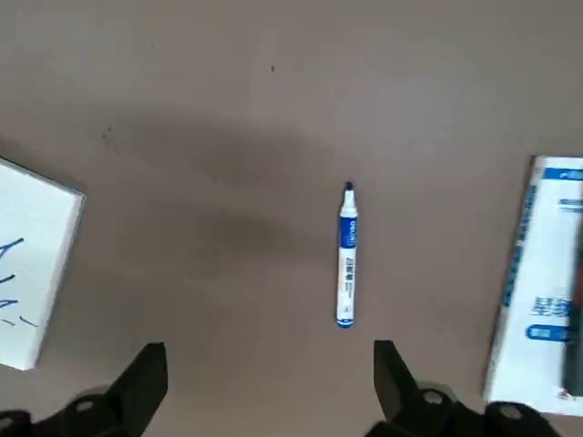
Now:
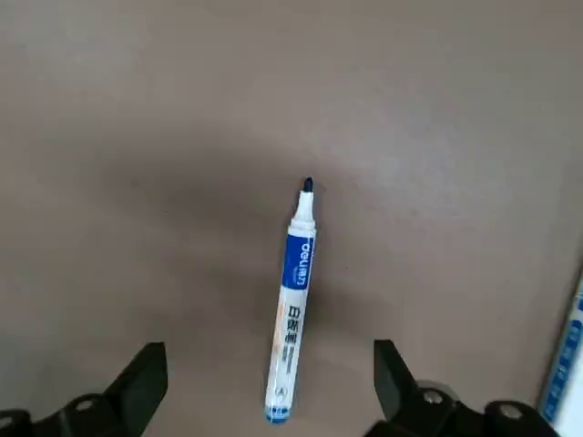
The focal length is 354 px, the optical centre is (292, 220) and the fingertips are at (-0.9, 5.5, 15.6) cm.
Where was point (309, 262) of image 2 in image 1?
[355, 232]
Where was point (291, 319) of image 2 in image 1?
[348, 266]
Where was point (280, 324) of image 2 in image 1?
[341, 270]
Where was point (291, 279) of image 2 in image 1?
[345, 242]
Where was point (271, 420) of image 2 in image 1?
[340, 325]
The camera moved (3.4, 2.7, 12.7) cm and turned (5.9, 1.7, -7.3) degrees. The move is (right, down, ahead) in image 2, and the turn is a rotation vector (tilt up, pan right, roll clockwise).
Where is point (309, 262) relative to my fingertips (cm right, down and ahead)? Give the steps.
Same point in image 1: (355, 232)
Lens distortion: small
With the camera's turn undone = (355, 232) rotated by (-5.9, -1.7, 7.3) degrees = (340, 276)
Shift in x = 340 - 309 = 31 px
Pixels from centre = 340 - 292 = 48 px
Depth = (focal length * move right - pixels from centre * move ahead) / shift = (354 * 3.4 - 48 * 12.7) / 31 = (1203.6 - 609.6) / 31 = 594 / 31 = 19.2 cm
Right of the camera = (x - centre x) * depth / focal length = (309 - 292) * 19.2 / 354 = 0.9 cm
Down from the camera = (y - centre y) * depth / focal length = (262 - 220) * 19.2 / 354 = 2.3 cm
From the fingertips = (right, down, depth) - fingertips = (0.9, 2.3, 19.2) - (-0.9, 5.5, 15.6) = (1.8, -3.2, 3.6) cm
Between the fingers? no
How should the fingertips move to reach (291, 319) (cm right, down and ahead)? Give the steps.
Same point in image 1: (348, 266)
Lens distortion: small
With the camera's turn undone = (348, 266) rotated by (-5.9, -1.7, 7.3) degrees = (330, 310)
Shift in x = 330 - 291 = 39 px
Pixels from centre = 330 - 292 = 38 px
Depth = (focal length * move right - pixels from centre * move ahead) / shift = (354 * 3.4 - 38 * 12.7) / 39 = (1203.6 - 482.6) / 39 = 721 / 39 = 18.5 cm
Right of the camera = (x - centre x) * depth / focal length = (291 - 292) * 18.5 / 354 = -0.1 cm
Down from the camera = (y - centre y) * depth / focal length = (319 - 220) * 18.5 / 354 = 5.2 cm
From the fingertips = (right, down, depth) - fingertips = (-0.1, 5.2, 18.5) - (-0.9, 5.5, 15.6) = (0.8, -0.3, 2.9) cm
Between the fingers? no
